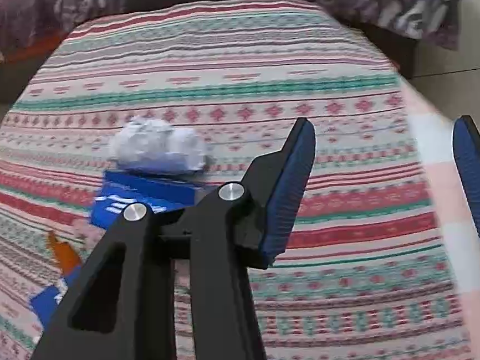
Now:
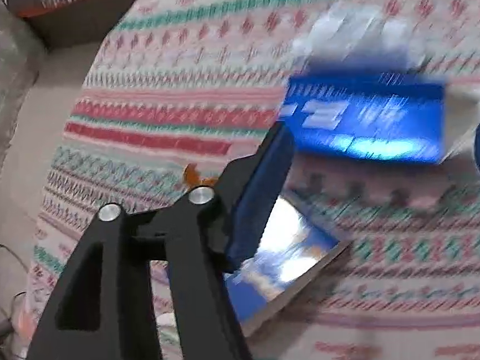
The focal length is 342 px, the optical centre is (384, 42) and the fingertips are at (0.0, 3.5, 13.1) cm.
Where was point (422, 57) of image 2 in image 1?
[202, 161]
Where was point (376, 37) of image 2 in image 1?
[162, 144]
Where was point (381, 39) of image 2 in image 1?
[166, 146]
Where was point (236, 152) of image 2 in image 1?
[81, 224]
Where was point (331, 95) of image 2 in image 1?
[127, 190]
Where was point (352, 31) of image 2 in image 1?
[144, 138]
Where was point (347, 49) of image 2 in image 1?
[139, 153]
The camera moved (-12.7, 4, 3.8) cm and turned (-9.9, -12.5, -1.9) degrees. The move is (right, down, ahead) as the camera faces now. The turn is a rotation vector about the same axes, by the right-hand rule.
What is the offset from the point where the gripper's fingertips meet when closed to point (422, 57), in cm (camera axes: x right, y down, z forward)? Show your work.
Match in image 1: (202, 161)
Lens distortion: too large to triangulate
Estimated depth ≈ 25.6 cm
Right of the camera = (x - centre x) · depth / focal length = (422 - 384) · 25.6 / 342 = 2.8 cm
Down from the camera = (y - centre y) · depth / focal length = (57 - 42) · 25.6 / 342 = 1.1 cm
From the fingertips = (right, down, depth) - fingertips = (2.8, 1.1, 25.6) - (0.0, 3.5, 13.1) = (2.8, -2.4, 12.5) cm
Would the fingertips close on that exact spot? no
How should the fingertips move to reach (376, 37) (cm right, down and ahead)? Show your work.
Match in image 1: (162, 144)
Lens distortion: too large to triangulate
Estimated depth ≈ 23.7 cm
Right of the camera = (x - centre x) · depth / focal length = (376 - 384) · 23.7 / 342 = -0.6 cm
Down from the camera = (y - centre y) · depth / focal length = (37 - 42) · 23.7 / 342 = -0.3 cm
From the fingertips = (right, down, depth) - fingertips = (-0.6, -0.3, 23.7) - (0.0, 3.5, 13.1) = (-0.6, -3.8, 10.6) cm
Would the fingertips close on that exact spot? no
